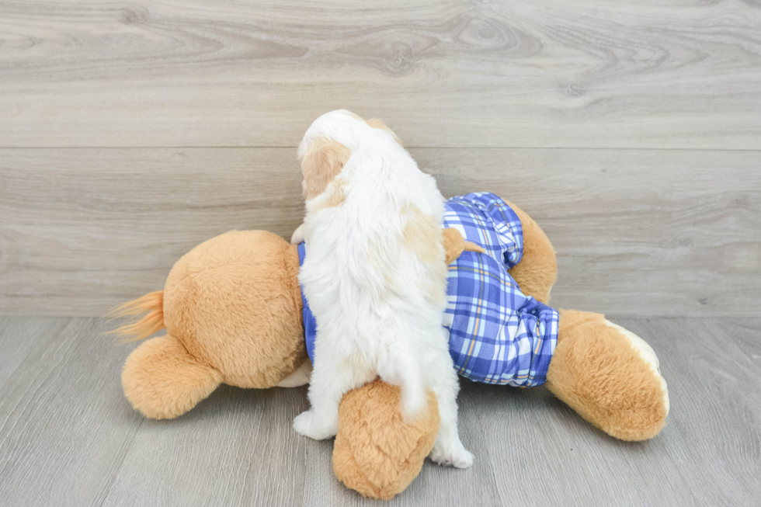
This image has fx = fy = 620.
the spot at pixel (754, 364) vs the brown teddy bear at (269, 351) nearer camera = the brown teddy bear at (269, 351)
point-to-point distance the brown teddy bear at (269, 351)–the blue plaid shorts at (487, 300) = 20.1 centimetres
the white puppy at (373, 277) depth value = 47.7 centimetres
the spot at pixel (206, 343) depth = 56.1 centimetres
